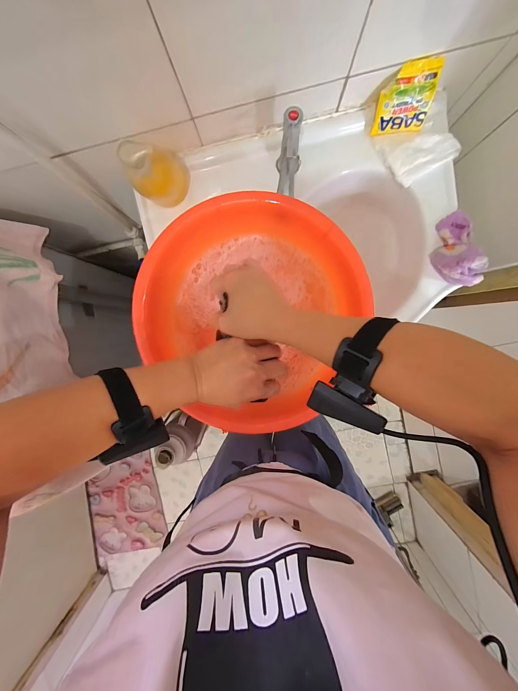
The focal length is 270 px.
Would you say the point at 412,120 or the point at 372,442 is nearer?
the point at 412,120

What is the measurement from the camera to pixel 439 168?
489mm

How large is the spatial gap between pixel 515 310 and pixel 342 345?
152.9 cm

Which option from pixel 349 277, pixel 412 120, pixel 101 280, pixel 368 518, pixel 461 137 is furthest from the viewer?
pixel 101 280

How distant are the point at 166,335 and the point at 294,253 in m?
0.274

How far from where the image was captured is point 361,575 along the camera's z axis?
165mm

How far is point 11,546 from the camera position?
103.7cm

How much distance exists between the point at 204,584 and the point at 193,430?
34.61 inches

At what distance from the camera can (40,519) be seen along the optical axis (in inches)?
44.12

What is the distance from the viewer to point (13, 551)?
1045 millimetres

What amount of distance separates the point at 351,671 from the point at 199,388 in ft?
0.754

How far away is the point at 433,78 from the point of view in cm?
42.3

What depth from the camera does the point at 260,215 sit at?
424mm

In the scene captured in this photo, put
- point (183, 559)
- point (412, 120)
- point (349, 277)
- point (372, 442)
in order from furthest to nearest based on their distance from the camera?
point (372, 442), point (412, 120), point (349, 277), point (183, 559)

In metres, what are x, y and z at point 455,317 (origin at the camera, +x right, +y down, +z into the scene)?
(1.118, -0.160, 1.527)

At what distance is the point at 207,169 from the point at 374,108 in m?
0.316

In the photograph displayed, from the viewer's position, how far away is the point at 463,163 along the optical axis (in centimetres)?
57.4

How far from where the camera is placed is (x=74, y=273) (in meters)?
0.678

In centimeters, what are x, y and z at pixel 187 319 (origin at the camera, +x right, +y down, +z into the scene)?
(-13.9, -5.1, 51.7)

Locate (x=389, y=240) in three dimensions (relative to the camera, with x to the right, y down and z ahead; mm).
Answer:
(285, -230, 586)

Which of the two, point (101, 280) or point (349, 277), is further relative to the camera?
point (101, 280)

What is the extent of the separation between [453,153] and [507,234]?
8.57 inches

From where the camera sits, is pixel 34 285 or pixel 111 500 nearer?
pixel 34 285
